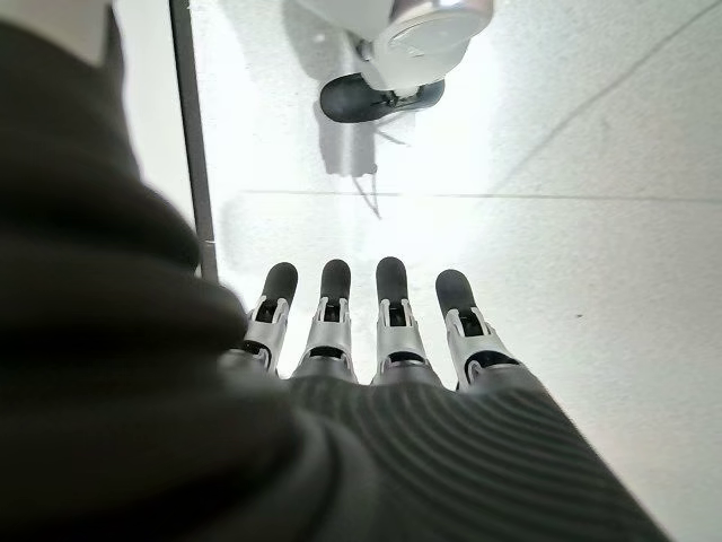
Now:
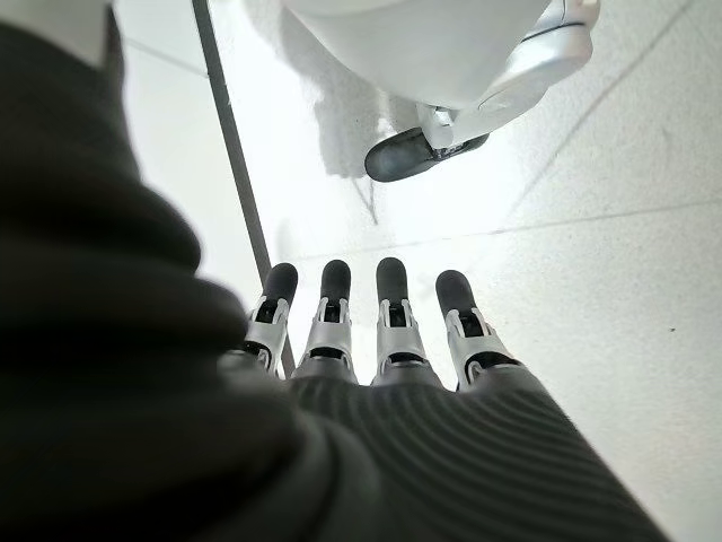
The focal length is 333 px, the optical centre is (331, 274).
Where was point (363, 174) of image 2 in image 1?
[318, 110]
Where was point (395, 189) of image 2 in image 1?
[346, 134]
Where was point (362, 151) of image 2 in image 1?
[319, 85]
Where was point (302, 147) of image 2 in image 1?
[259, 71]
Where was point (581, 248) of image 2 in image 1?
[510, 224]
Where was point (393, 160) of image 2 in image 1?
[348, 98]
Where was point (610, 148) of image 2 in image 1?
[552, 129]
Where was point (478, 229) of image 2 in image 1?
[420, 190]
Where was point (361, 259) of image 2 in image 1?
[303, 202]
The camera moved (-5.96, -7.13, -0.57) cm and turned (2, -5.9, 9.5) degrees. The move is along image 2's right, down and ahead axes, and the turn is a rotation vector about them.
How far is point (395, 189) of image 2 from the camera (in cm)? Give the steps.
In image 1: (346, 134)
Lens distortion: small
With the camera's turn undone = (346, 134) rotated by (-2, 5.9, -9.5) degrees = (358, 143)
Disparity in y = 143 − 189 = -46 px
Pixels from centre = 143 − 274 = -131 px
Depth = (focal length × move down − pixels from centre × move ahead) ÷ disparity = (333 × (-7.13) − (-131) × (-0.57)) ÷ (-46) = (-2374.29 − 74.67) ÷ (-46) = -2448.96 ÷ (-46) = 53.2 cm
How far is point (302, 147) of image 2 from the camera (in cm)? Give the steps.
In image 1: (259, 71)
Lens distortion: small
With the camera's turn undone = (259, 71) rotated by (-2, 5.9, -9.5) degrees = (265, 102)
Disparity in y = 102 − 147 = -45 px
Pixels from centre = 102 − 274 = -172 px
Depth = (focal length × move down − pixels from centre × move ahead) ÷ disparity = (333 × (-7.13) − (-172) × (-0.57)) ÷ (-45) = (-2374.29 − 98.04) ÷ (-45) = -2472.33 ÷ (-45) = 54.9 cm
